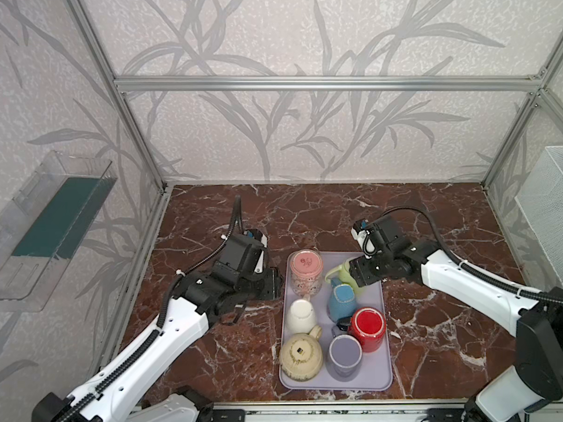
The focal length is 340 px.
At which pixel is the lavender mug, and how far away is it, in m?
(345, 351), 0.779 m
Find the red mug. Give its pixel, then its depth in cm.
(368, 325), 82.5 cm
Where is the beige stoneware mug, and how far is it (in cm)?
(301, 354), 77.3 cm
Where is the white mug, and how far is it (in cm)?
(301, 316), 81.5 cm
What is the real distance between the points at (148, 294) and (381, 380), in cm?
66.6
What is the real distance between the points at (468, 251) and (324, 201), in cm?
48.4
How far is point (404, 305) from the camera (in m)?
0.948
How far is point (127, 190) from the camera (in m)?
1.079
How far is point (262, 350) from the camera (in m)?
0.866
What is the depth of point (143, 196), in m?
1.191
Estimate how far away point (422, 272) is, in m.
0.609
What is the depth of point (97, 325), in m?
0.921
